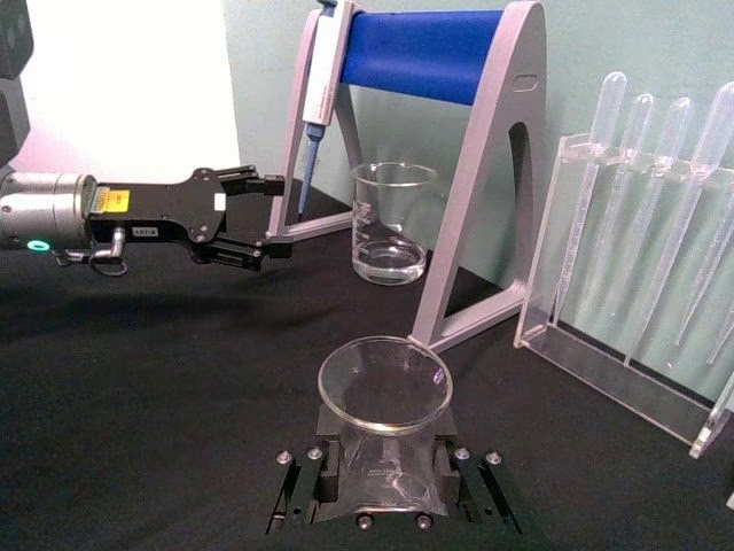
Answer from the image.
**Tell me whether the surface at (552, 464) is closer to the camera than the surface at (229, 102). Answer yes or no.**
Yes.

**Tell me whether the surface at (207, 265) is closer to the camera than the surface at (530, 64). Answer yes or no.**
No.

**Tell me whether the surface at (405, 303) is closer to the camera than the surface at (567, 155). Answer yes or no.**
No.

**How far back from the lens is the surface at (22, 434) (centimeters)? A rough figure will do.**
Estimated at 31 cm.

